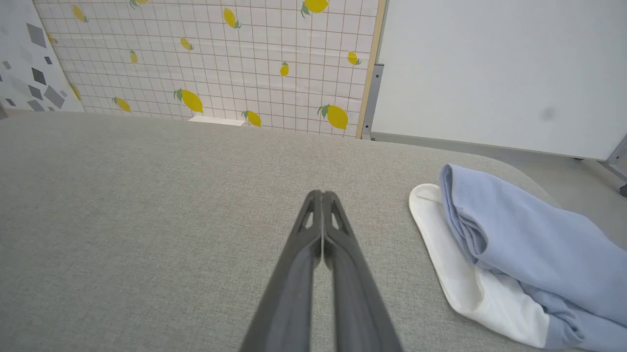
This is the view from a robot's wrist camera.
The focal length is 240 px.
| sensor-to-pixel (170, 35) distance | 832 mm |
| farther object (pixel (188, 305) | pixel (237, 29)) | pixel (237, 29) |
| pixel (327, 13) distance to camera | 732 mm |
| pixel (191, 333) camera depth | 175 mm |
| pixel (458, 292) depth from viewpoint | 211 mm |
| distance from pixel (458, 292) to pixel (327, 13) | 801 mm |
| pixel (452, 188) distance from viewpoint | 267 mm |
